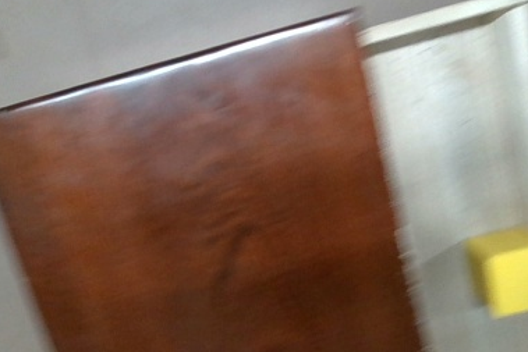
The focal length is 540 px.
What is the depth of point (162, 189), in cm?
34.6
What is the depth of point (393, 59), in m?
0.418
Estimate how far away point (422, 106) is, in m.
0.426
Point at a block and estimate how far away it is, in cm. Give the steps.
Pixel: (516, 273)
Endpoints: (507, 230), (524, 312)
Span in pixels = sqrt((524 - 507)**2 + (312 - 230)**2) = 84 px
Physical span ~ 6.5 cm
Distance = focal length * physical span / span in pixels = 540 * 6.5 / 84 = 41.8 cm
